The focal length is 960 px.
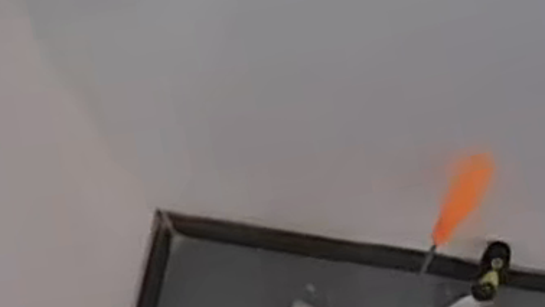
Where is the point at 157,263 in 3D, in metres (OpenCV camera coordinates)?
(-0.146, 0.140, 1.250)

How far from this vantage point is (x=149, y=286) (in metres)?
1.239

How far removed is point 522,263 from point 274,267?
0.318 meters

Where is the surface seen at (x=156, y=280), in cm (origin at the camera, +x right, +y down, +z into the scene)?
(-14.7, 16.1, 124.7)

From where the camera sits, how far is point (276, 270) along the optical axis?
1.256 m

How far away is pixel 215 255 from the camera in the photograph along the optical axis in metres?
1.257

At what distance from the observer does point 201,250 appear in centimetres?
125.7

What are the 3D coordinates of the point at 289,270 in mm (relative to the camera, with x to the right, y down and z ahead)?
(22, 151, 1255)

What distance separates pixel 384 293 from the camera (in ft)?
4.061

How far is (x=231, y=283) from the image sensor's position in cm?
125.4

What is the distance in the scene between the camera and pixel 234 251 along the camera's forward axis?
4.122 feet

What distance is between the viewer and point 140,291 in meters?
1.223

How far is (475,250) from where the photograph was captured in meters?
1.136
